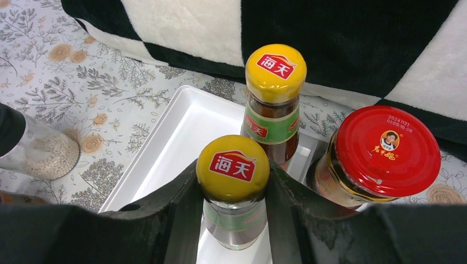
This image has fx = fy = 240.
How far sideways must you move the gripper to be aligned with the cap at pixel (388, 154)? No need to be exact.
10 cm right.

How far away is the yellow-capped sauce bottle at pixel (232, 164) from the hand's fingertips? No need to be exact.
About 5 cm.

